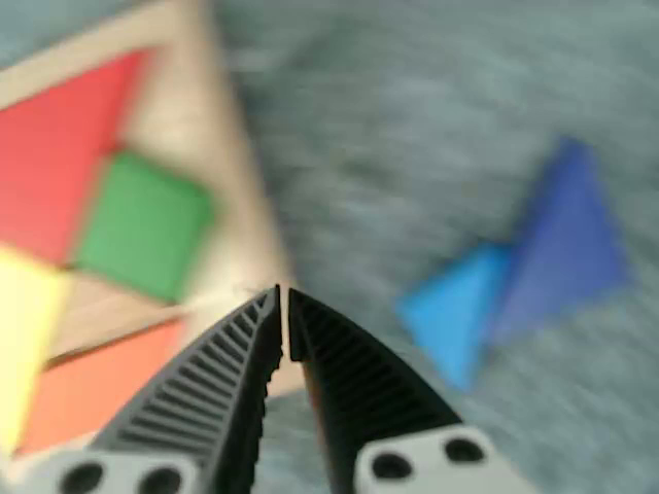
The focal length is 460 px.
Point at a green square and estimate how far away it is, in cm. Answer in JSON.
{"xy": [144, 226], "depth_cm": 13.9}
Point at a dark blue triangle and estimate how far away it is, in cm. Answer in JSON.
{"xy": [561, 248], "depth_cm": 13.3}
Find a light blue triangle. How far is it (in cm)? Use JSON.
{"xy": [457, 314], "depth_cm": 13.8}
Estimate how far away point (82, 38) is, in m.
0.130
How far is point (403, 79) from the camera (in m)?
0.135
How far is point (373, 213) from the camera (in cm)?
14.2
